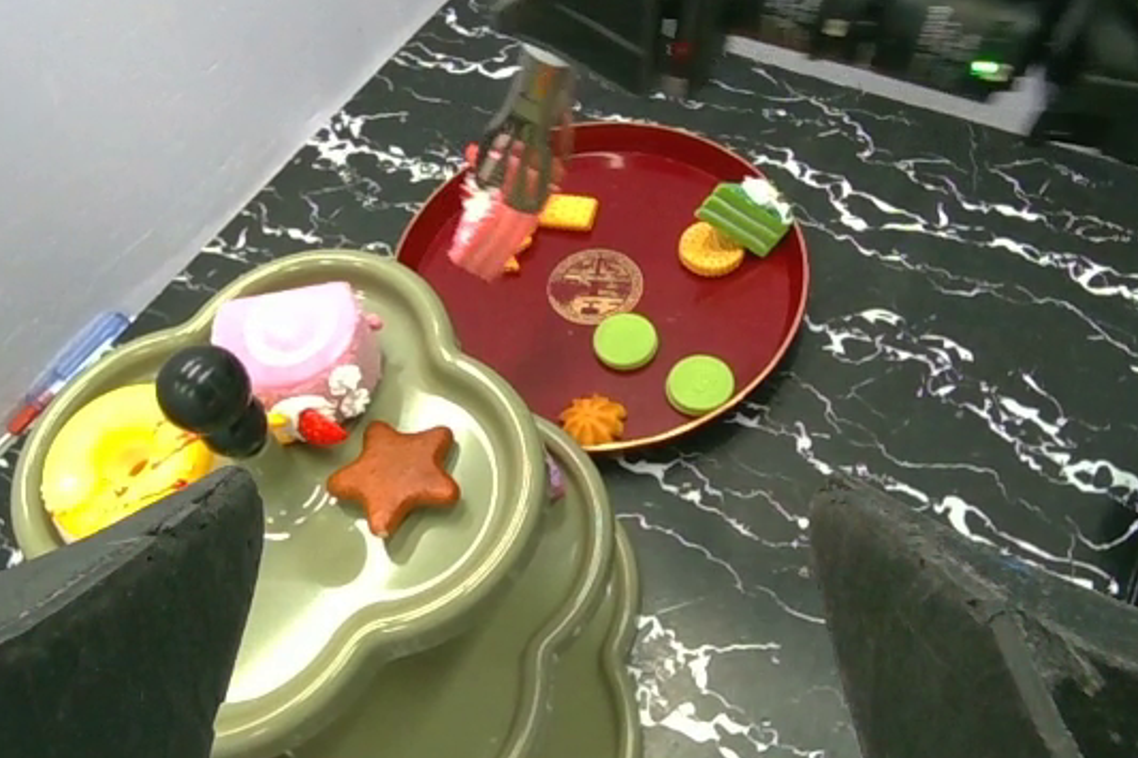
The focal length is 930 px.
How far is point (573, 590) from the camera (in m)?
0.421
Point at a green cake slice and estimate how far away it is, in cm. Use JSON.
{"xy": [741, 212], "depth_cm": 65.3}
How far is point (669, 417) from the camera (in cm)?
61.8
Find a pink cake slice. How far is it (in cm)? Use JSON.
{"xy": [295, 332], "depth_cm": 34.3}
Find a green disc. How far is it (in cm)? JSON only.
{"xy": [622, 332], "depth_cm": 65.2}
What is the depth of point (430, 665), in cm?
40.1
